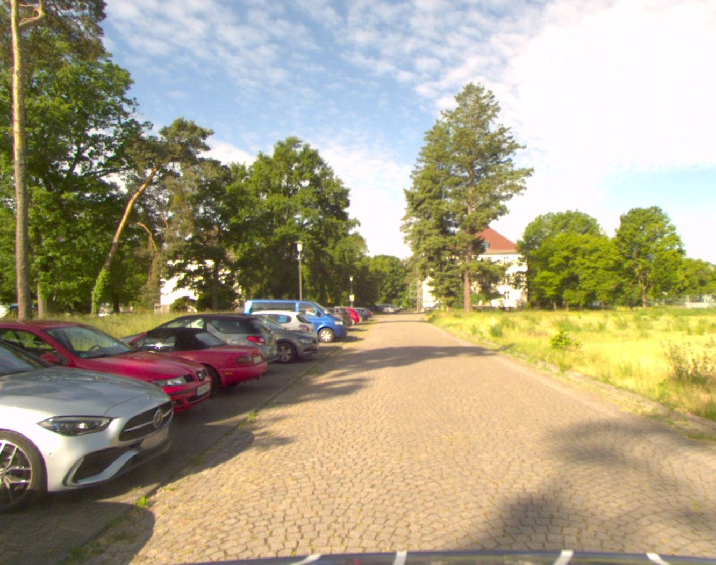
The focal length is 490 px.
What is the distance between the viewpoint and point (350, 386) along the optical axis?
407 inches

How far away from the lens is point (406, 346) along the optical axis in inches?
757

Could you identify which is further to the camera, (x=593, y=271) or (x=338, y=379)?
(x=593, y=271)

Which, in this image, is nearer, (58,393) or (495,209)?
(58,393)

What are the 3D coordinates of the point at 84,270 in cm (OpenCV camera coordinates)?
(-2393, -94, 4606)

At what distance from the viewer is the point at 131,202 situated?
46.2m

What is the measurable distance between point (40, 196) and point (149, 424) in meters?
44.1

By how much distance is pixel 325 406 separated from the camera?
8375 mm

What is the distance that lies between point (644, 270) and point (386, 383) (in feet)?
166

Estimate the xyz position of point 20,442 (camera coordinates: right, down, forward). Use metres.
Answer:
(-2.57, 1.24, 3.98)

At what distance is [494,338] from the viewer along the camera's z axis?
1967 cm

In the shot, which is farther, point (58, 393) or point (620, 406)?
point (620, 406)

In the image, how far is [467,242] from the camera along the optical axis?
59.0 m

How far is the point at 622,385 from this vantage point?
8484 millimetres

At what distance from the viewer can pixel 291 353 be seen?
14046 mm

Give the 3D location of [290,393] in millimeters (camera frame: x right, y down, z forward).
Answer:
(-1328, 2269, 10062)

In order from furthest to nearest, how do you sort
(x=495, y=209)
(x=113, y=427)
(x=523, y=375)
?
(x=495, y=209), (x=523, y=375), (x=113, y=427)

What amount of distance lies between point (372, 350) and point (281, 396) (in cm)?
898

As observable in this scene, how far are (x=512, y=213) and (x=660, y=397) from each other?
54909 mm

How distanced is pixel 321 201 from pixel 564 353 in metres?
63.8

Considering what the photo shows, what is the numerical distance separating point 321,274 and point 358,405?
207 feet

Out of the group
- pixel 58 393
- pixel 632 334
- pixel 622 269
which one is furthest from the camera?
pixel 622 269

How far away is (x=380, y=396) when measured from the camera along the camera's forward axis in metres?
8.91
